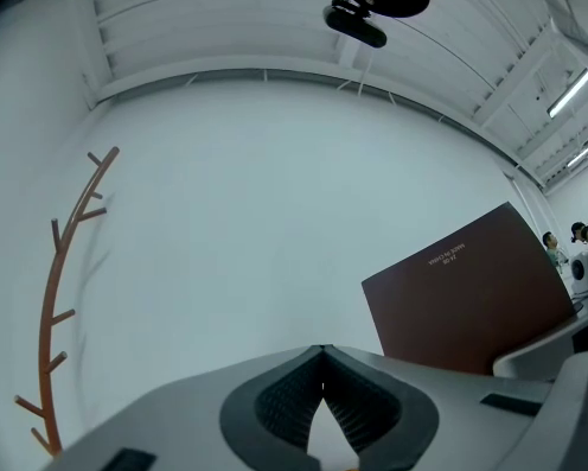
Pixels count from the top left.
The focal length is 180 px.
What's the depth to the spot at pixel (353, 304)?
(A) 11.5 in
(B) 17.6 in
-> (B) 17.6 in
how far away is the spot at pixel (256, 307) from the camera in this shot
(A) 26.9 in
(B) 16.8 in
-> (B) 16.8 in
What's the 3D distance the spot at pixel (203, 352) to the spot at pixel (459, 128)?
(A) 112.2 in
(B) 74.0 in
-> (A) 112.2 in
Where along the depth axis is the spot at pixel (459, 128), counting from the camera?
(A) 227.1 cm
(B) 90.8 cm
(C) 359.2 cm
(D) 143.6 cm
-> (D) 143.6 cm
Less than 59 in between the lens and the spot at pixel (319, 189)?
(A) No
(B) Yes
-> (B) Yes
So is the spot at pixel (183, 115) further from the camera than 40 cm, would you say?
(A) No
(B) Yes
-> (B) Yes
